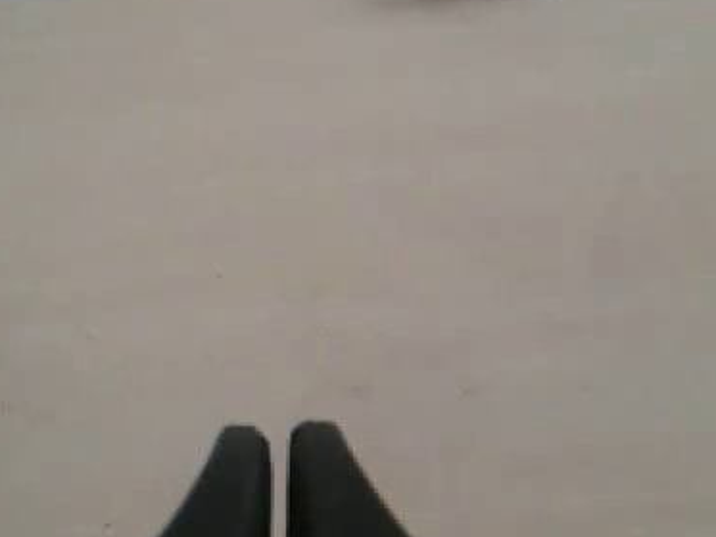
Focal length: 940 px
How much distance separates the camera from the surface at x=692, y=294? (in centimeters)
approx. 37.0 cm

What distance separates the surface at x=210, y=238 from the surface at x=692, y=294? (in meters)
approx. 0.200 m

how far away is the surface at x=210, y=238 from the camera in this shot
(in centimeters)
approx. 42.2 cm

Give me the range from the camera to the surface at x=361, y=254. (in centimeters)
approx. 40.4 cm

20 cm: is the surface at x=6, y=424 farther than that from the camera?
yes

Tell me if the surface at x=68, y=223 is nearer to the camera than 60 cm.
yes

